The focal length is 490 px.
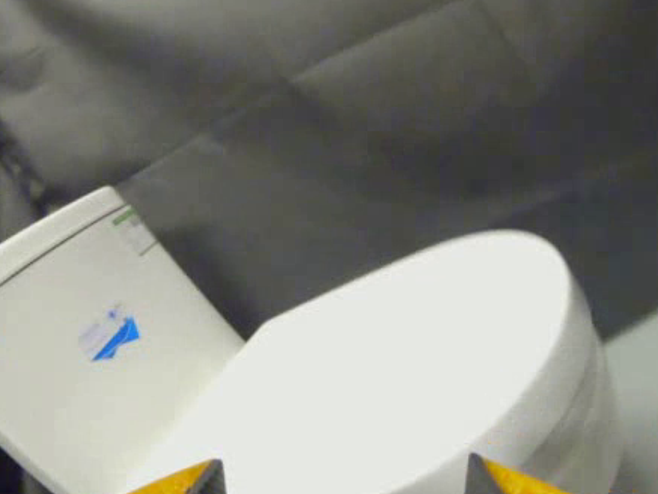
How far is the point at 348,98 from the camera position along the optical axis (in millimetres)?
712

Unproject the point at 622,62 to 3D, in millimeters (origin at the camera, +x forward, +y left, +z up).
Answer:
(631, -455, 347)

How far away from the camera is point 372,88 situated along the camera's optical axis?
703 millimetres

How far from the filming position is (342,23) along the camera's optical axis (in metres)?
0.67

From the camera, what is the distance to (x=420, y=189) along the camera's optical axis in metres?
0.75

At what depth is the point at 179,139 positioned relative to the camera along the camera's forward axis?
767mm

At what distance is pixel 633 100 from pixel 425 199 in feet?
1.30

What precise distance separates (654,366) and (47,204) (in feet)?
3.59

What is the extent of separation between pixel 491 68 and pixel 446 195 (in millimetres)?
238

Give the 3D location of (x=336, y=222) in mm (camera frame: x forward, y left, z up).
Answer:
(782, -12, 46)

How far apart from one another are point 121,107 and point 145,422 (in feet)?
1.93

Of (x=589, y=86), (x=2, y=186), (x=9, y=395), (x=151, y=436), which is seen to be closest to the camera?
(x=9, y=395)

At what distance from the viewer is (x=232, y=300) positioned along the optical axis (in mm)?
844

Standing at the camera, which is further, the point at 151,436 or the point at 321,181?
the point at 321,181

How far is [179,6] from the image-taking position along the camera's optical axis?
690mm

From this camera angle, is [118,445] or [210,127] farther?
[210,127]

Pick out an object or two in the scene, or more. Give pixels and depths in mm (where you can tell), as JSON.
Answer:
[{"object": "toilet lid", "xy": [381, 392]}, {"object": "tank", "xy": [57, 347], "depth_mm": 450}]

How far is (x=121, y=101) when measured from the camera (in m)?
0.76
